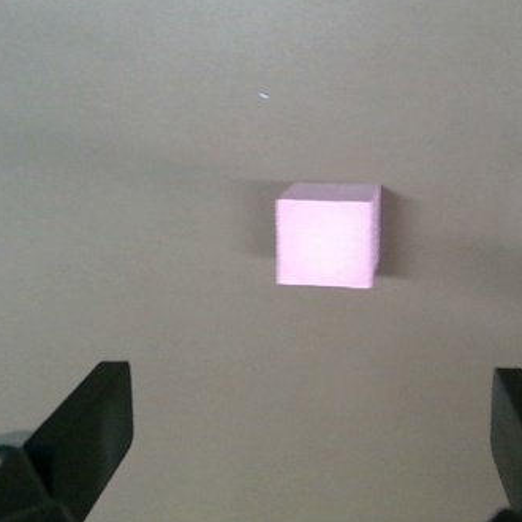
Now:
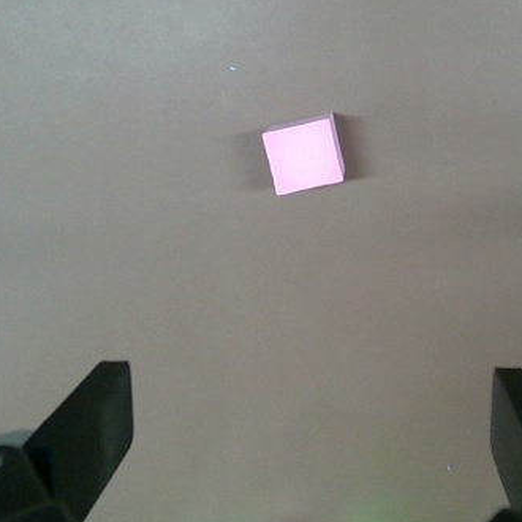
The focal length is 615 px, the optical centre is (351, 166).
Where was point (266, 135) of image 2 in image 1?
[283, 201]
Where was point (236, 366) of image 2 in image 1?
[187, 457]
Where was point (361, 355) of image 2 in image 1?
[343, 488]
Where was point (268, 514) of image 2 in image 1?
out of view
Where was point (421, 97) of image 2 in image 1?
[502, 193]
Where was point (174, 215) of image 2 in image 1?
[152, 260]
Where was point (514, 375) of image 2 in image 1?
on the gripper
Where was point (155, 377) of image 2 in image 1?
hidden
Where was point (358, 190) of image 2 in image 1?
[388, 290]
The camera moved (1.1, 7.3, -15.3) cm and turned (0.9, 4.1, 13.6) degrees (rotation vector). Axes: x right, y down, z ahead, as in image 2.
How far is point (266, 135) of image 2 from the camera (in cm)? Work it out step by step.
In image 1: (283, 201)
Lens distortion: small
Corrected for the turn = (283, 201) rotated by (-0.9, -4.1, -13.6) degrees = (250, 231)
Parallax in y = 231 - 135 = 96 px
Pixels from centre = 231 - 166 = 65 px
Depth = (focal length * move down - pixels from centre * move ahead) / parallax = (615 * 7.3 - 65 * (-15.3)) / 96 = (4489.5 - (-994.5)) / 96 = 5484 / 96 = 57.1 cm
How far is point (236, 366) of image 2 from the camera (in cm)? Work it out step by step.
In image 1: (187, 457)
Lens distortion: small
Corrected for the turn = (187, 457) rotated by (-0.9, -4.1, -13.6) degrees = (215, 511)
Parallax in y = 511 - 366 = 145 px
Pixels from centre = 511 - 166 = 345 px
Depth = (focal length * move down - pixels from centre * move ahead) / parallax = (615 * 7.3 - 345 * (-15.3)) / 145 = (4489.5 - (-5278.5)) / 145 = 9768 / 145 = 67.4 cm
